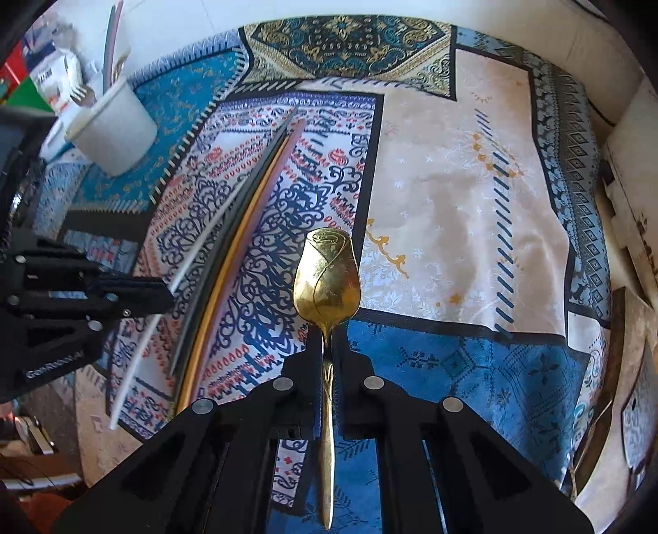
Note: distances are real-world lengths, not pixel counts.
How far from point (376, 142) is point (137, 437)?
294 millimetres

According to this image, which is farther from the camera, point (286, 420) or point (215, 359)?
point (215, 359)

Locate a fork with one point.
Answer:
[82,95]

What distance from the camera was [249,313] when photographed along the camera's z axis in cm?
14.2

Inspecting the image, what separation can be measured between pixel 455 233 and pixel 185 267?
0.593 ft

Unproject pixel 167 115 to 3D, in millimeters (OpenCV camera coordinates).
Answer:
(-194, -197, 231)

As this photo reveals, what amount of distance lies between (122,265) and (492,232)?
28.8 centimetres

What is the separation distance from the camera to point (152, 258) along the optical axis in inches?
6.54

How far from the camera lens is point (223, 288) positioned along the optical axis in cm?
14.9

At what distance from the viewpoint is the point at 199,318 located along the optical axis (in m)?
0.14

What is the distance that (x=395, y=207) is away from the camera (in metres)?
0.15

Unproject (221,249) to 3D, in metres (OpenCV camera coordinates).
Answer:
(-0.067, -0.015, 0.158)

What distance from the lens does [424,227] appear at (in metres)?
0.15

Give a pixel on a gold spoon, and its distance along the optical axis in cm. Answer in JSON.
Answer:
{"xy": [327, 275], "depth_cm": 10.8}

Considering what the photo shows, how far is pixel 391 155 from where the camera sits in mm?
166

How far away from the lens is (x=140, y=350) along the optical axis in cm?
14.5

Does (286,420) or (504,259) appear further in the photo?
(504,259)

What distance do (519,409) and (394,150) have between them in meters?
0.20

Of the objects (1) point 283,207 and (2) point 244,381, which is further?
(1) point 283,207
